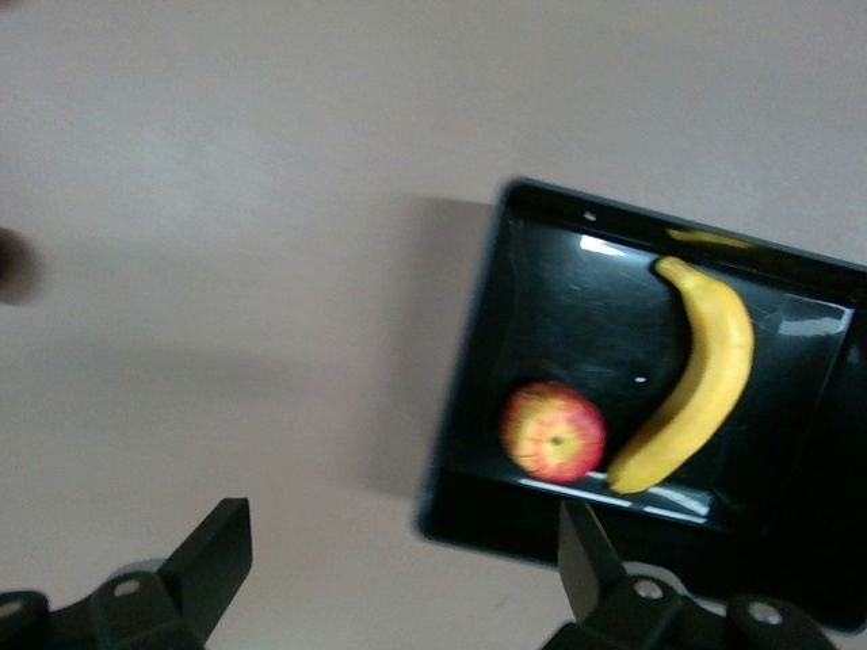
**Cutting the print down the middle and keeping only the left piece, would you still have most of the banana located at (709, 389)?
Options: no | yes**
no

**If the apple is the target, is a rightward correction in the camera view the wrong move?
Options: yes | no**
no

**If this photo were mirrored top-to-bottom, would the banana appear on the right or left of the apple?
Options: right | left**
right

